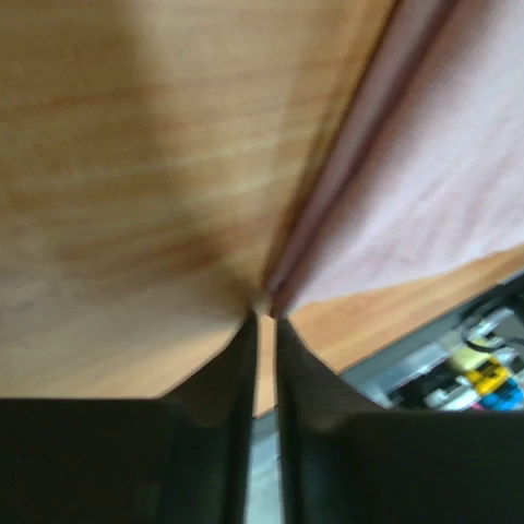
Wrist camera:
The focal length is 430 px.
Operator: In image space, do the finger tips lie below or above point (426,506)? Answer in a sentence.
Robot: In the photo, the finger tips are above point (426,506).
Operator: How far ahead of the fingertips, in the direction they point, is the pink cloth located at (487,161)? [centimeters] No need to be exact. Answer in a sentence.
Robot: The forward distance from the fingertips along the gripper's axis to the pink cloth located at (487,161) is 2 centimeters.
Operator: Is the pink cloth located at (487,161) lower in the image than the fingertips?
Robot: No.
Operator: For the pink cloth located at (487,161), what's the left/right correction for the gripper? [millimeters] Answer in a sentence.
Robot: Taken left-right from the claw, the pink cloth located at (487,161) is located 62 millimeters right.
